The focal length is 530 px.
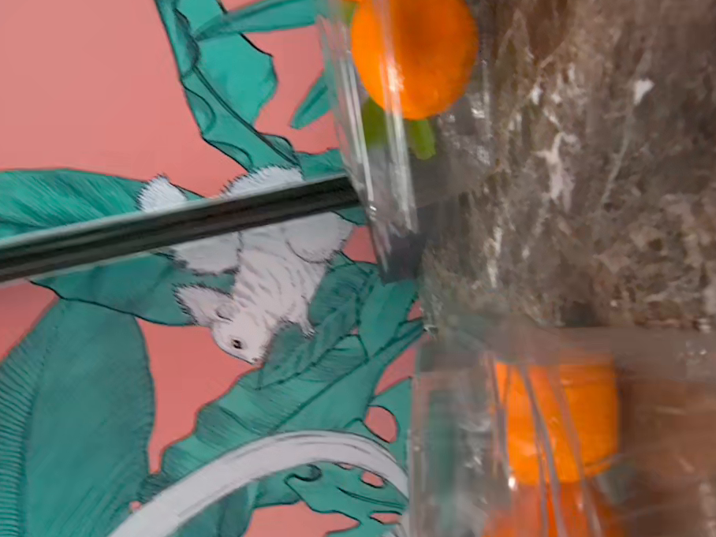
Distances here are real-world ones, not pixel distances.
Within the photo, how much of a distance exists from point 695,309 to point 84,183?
0.636 m

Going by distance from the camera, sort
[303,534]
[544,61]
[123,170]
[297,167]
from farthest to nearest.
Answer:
[297,167], [123,170], [303,534], [544,61]

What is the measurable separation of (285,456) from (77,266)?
1.150 ft

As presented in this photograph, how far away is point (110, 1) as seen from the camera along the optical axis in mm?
458

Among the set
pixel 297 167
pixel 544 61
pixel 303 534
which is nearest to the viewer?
pixel 544 61

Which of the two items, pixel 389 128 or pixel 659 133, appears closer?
pixel 659 133

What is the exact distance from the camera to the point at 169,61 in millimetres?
515

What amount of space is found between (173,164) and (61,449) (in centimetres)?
33.5

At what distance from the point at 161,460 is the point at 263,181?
1.106ft

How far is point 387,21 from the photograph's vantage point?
255 millimetres

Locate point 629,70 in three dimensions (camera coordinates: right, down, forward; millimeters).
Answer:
(86, -57, 172)

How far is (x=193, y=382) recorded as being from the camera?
654mm

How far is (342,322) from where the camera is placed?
67.6cm

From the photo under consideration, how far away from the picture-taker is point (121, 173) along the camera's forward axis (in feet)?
2.071

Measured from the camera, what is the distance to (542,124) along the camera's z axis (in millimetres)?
238

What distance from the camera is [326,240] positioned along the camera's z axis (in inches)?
28.33

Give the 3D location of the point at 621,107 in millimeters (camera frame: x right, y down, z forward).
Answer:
(88, -48, 179)

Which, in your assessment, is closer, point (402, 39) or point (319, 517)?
point (402, 39)

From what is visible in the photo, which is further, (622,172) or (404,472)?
(404,472)

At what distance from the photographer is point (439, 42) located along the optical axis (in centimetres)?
27.0

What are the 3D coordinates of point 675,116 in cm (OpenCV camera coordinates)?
(9.2, -4.0, 15.4)

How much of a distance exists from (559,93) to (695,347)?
11.1 centimetres

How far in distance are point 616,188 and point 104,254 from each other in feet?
2.176
